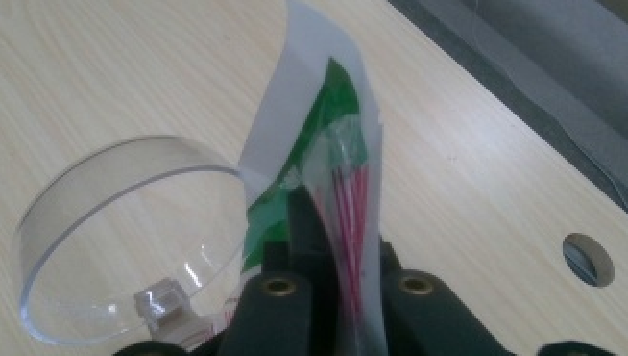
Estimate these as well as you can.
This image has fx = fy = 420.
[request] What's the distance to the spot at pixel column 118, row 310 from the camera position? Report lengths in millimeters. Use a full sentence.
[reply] From where the picture was taken, the spot at pixel column 118, row 310 is about 148 millimeters away.
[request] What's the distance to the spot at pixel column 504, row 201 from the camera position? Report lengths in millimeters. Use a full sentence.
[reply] From where the picture was taken, the spot at pixel column 504, row 201 is about 378 millimeters away.
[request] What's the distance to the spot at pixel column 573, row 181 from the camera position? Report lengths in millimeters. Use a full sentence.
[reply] From where the picture was taken, the spot at pixel column 573, row 181 is about 416 millimeters away.
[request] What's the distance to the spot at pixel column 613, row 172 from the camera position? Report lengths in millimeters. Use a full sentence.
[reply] From where the picture was taken, the spot at pixel column 613, row 172 is about 1410 millimeters away.
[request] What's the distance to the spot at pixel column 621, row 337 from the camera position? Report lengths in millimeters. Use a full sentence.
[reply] From where the picture was taken, the spot at pixel column 621, row 337 is about 343 millimeters away.
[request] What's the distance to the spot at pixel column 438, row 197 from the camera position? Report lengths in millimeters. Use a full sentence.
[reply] From where the picture was taken, the spot at pixel column 438, row 197 is about 359 millimeters away.
